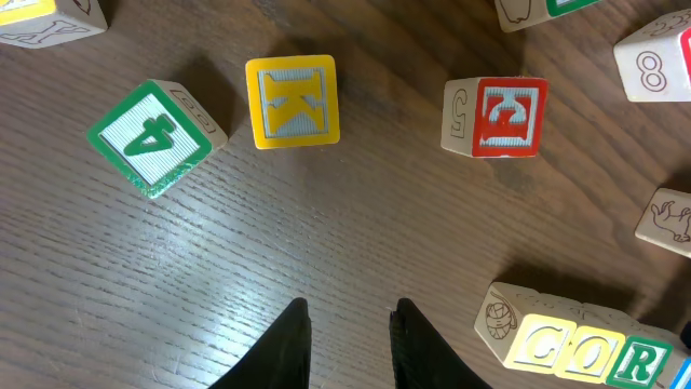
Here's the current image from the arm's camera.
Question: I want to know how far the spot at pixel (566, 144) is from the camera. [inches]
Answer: 6.8 in

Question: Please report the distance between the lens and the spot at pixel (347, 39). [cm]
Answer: 14.6 cm

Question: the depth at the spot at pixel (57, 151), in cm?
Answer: 14.1 cm

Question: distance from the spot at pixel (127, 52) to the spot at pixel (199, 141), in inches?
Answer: 2.1 in

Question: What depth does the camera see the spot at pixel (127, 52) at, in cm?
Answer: 13.5 cm

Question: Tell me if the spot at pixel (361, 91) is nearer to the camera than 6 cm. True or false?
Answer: false

